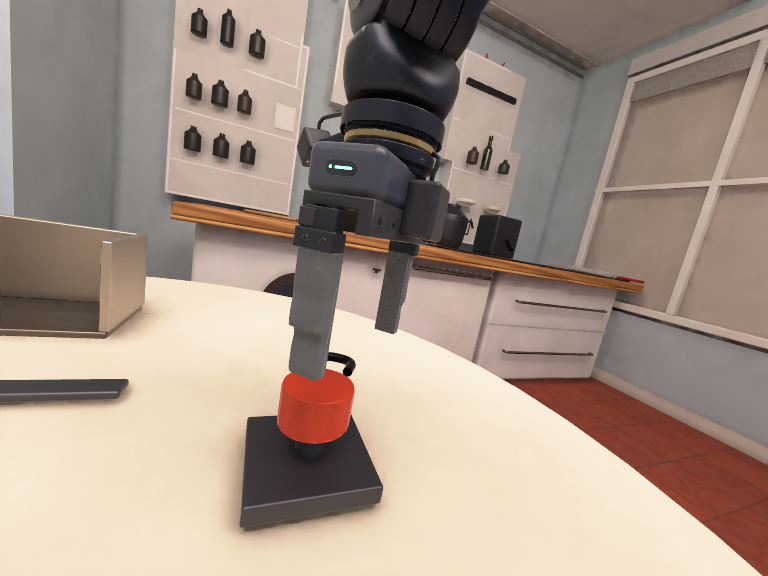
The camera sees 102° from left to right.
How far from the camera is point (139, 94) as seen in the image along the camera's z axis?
2062 millimetres

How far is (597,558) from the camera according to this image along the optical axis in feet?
0.688

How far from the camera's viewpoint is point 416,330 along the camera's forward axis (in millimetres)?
2014

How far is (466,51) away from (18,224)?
10.463ft

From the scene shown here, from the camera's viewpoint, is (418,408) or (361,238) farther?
(361,238)

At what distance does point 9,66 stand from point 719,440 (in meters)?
4.248

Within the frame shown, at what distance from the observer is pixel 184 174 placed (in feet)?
7.023

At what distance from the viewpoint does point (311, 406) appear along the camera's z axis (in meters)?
0.202

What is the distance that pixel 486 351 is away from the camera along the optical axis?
7.458 ft

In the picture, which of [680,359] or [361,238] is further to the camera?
[680,359]

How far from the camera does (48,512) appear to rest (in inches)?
6.90

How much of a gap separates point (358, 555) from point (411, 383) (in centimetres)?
23.8

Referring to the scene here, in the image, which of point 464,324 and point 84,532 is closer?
point 84,532

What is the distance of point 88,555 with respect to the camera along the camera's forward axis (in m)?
0.159

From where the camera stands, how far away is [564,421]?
1.272 feet

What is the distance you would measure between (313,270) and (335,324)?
0.447m

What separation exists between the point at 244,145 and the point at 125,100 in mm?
776

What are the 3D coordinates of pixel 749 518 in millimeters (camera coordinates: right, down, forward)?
(1646, 1038, 1401)

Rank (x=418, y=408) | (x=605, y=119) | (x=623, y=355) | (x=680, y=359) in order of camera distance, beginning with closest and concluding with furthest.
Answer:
1. (x=418, y=408)
2. (x=680, y=359)
3. (x=623, y=355)
4. (x=605, y=119)

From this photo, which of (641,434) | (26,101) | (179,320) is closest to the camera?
(179,320)

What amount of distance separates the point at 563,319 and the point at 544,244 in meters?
1.353

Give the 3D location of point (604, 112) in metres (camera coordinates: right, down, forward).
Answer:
(2.174, -1.731, 3.067)

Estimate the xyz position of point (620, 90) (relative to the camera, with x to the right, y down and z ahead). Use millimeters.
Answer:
(2241, -1871, 2947)
